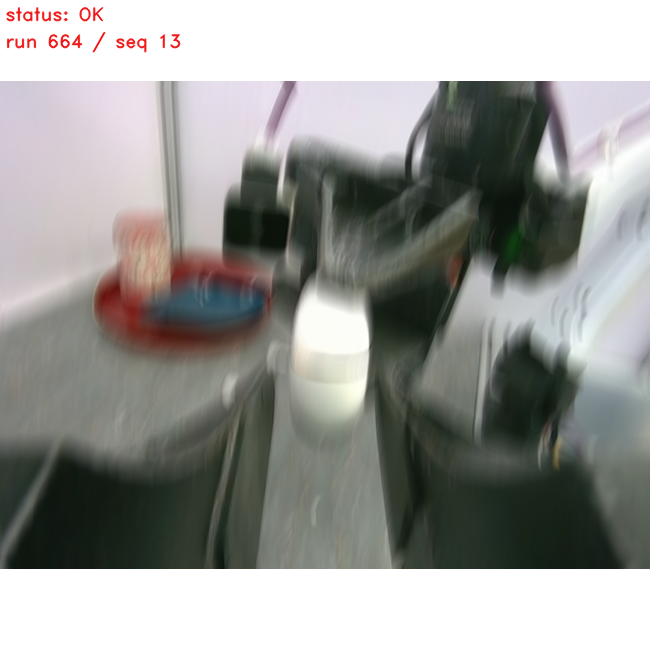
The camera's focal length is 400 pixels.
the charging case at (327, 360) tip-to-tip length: 42 mm
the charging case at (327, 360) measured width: 22 mm
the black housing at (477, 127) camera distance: 218 mm
